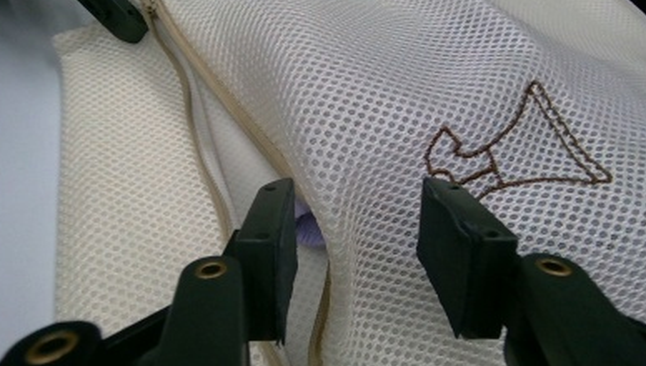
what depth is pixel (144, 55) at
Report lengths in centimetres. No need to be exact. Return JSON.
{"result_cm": 22}
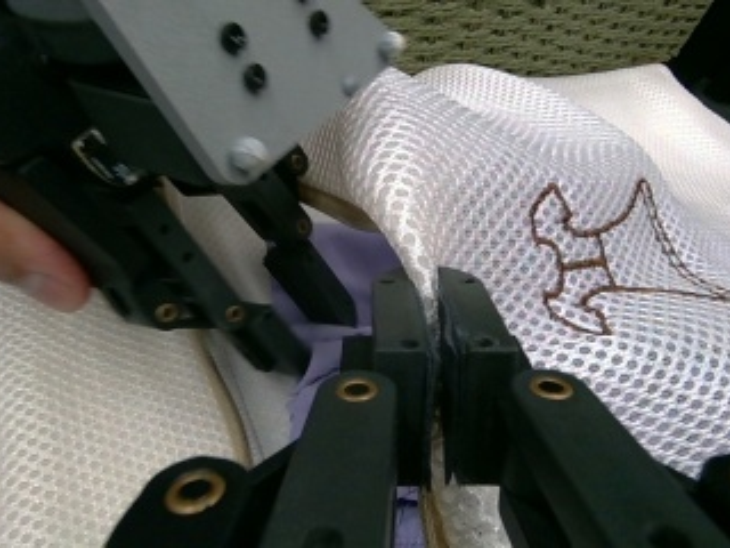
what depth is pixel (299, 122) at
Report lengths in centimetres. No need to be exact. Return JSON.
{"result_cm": 9}
